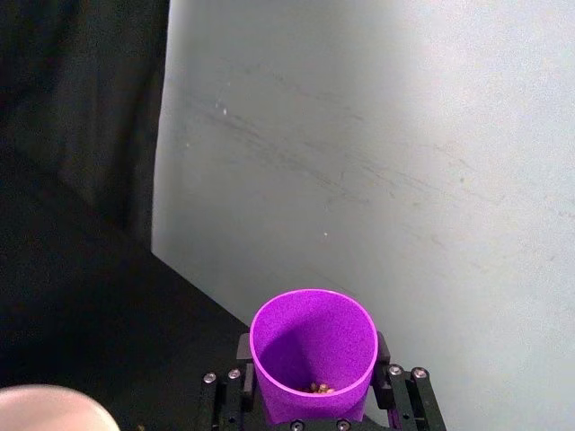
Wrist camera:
Operator: How far is it from the spot at <494, 206> over to the spot at <298, 210>?
a) 21.5 inches b) 14.0 inches
Robot: b
Operator: The spot at <397, 74> is how far from the camera?
a) 23.1 inches b) 13.5 inches
Robot: a
Operator: Taking 41 inches as the threshold, is the spot at <48, 162> beyond it from the camera?
a) Yes b) No
Robot: b
Operator: What's the camera's distance to the spot at <331, 57>?
a) 25.1 inches b) 14.8 inches c) 5.2 inches d) 8.7 inches
Robot: a
Operator: How far is it from the spot at <331, 57> over to the spot at <397, 74>?
a) 4.9 inches b) 2.6 inches
Robot: a
Operator: Estimate the distance between the camera and the spot at <561, 111>.
a) 10.7 inches b) 34.7 inches c) 5.9 inches d) 19.3 inches
Robot: d
Operator: Please report the distance between the lens and the spot at <494, 206>.
a) 74.1 inches b) 40.3 inches c) 22.0 inches d) 12.0 inches
Robot: c
